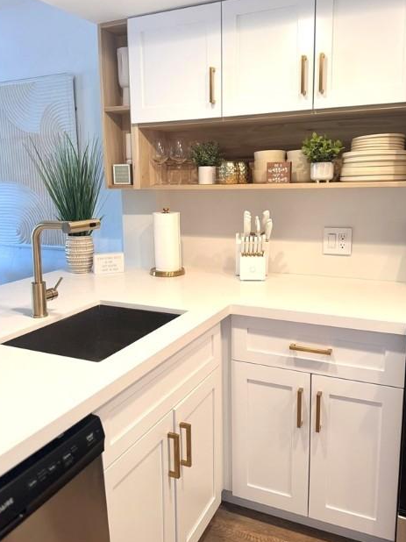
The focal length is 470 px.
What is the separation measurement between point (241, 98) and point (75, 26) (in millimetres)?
1673

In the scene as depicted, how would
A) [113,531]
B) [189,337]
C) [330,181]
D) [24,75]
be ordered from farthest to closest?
[24,75] → [330,181] → [189,337] → [113,531]

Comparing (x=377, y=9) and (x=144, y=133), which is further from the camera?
(x=144, y=133)

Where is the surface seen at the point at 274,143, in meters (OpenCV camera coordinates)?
(0.33, -0.58, 2.10)

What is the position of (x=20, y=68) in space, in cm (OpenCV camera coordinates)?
(-127, -140, 318)

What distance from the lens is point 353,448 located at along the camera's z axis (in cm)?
164

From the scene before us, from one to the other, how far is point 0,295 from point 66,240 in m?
0.50

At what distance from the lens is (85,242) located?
7.40 ft

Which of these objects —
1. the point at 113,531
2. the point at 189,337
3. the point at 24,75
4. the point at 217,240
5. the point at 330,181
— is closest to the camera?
the point at 113,531

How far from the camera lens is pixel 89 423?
1.03 m

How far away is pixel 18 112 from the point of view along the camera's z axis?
10.6ft

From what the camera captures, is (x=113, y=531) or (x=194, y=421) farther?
(x=194, y=421)

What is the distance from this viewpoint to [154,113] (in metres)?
2.00

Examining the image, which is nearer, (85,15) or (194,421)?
(194,421)

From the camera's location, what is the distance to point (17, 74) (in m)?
3.21

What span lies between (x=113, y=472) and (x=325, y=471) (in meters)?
0.89

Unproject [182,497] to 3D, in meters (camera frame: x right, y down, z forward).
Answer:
(-0.06, 0.72, 1.51)

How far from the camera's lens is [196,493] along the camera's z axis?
5.28ft

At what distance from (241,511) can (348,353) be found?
0.88 meters

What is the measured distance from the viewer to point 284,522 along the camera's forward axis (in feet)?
6.26

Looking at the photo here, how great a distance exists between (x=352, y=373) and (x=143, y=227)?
49.7 inches

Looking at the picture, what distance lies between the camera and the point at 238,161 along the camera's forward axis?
2073 millimetres

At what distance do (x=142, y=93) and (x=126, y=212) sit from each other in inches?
24.8
